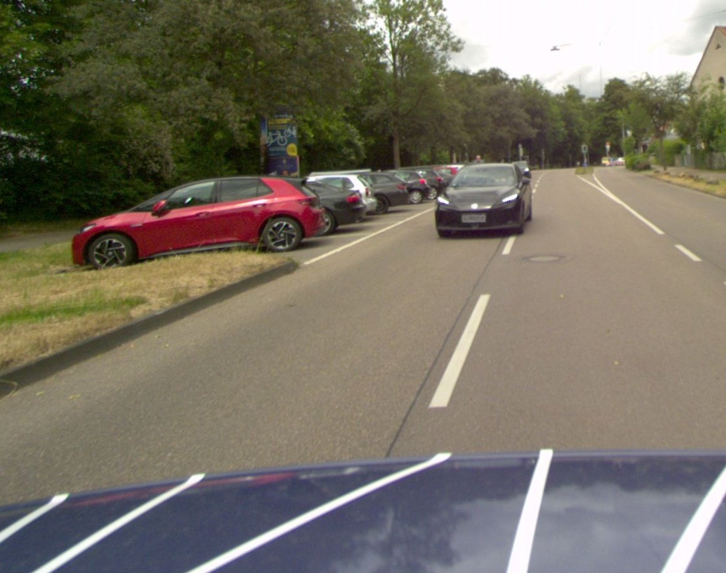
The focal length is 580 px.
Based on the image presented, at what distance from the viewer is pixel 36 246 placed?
1847 cm

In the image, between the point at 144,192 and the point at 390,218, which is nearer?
the point at 390,218

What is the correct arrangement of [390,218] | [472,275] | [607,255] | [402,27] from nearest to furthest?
[472,275], [607,255], [390,218], [402,27]

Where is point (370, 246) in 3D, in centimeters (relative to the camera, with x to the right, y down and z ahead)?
(25, -83, 1285)

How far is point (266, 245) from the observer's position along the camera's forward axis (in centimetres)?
1204

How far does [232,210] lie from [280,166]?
11646 millimetres

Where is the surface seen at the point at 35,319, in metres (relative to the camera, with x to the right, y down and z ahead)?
(-3.26, 0.23, 7.81)

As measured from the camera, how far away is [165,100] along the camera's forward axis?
16399mm

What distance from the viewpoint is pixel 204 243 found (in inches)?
476

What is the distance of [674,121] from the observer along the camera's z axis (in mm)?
31638

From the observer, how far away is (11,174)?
23.3m

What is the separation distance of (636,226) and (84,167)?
721 inches

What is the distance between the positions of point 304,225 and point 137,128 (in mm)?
16297

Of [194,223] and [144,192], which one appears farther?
[144,192]

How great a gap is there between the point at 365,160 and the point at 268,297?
36.9 meters

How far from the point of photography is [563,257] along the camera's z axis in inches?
367

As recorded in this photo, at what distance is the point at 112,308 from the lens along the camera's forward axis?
7.78 metres

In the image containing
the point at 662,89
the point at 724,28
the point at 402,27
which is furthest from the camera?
the point at 724,28

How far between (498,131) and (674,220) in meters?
48.2

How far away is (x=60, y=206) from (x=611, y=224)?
1694 centimetres

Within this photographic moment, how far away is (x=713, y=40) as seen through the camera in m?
52.5

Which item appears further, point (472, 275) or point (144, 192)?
point (144, 192)

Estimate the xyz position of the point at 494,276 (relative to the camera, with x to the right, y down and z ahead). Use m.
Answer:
(1.89, -0.09, 8.34)
